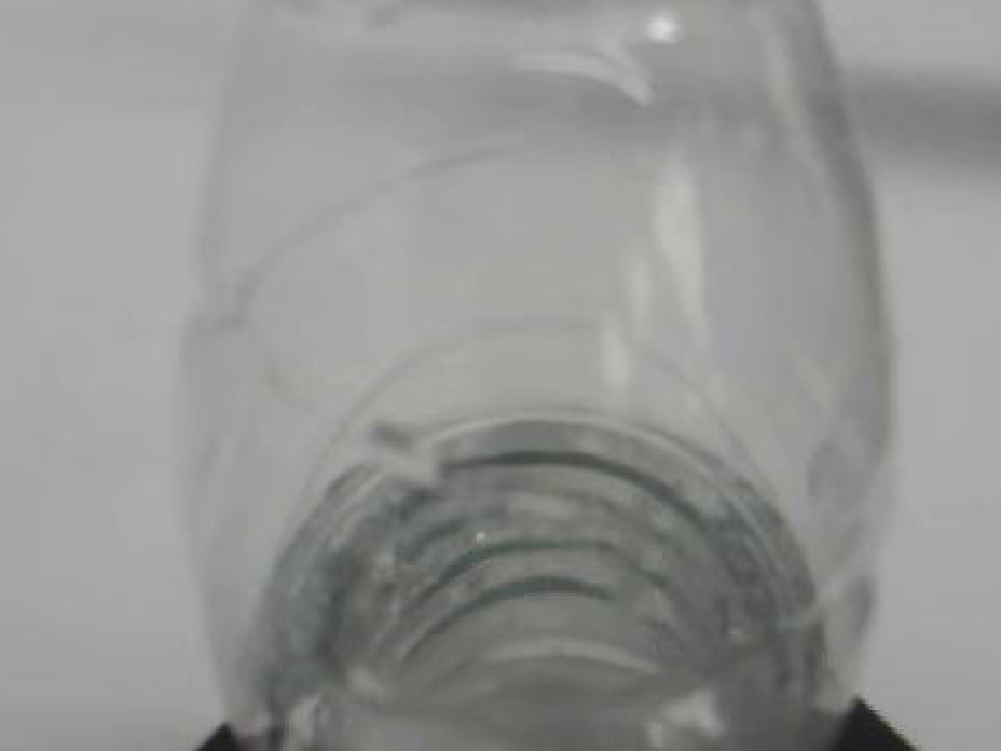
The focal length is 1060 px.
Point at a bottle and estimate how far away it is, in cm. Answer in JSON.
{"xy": [536, 352], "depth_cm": 27.1}
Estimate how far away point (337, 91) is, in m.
0.384
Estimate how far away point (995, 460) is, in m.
0.231
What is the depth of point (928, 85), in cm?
37.2
